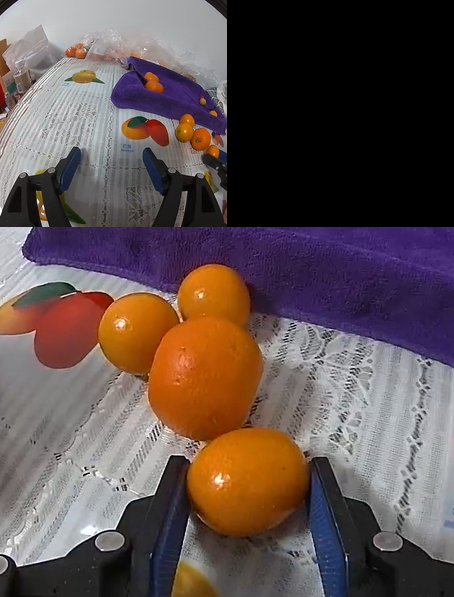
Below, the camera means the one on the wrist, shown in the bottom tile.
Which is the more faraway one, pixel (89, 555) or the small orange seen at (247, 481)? small orange seen at (247, 481)
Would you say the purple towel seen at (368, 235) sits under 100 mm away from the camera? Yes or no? no
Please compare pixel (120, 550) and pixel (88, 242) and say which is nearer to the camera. pixel (120, 550)
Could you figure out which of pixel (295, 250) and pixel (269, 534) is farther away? pixel (295, 250)
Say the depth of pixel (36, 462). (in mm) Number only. 142
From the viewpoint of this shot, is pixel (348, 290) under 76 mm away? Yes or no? no
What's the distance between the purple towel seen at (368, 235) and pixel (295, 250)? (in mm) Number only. 84
